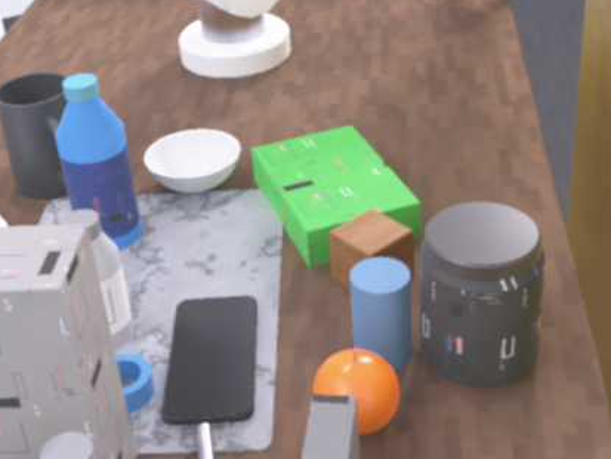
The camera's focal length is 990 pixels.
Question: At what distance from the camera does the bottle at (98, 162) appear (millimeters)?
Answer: 870

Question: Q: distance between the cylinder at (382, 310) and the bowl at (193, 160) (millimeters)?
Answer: 377

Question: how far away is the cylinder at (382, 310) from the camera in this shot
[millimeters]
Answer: 737

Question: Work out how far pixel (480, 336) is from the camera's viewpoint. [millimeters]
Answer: 715

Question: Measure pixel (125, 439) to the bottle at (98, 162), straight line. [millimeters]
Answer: 283

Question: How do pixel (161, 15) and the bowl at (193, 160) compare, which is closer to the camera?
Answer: bowl at (193, 160)

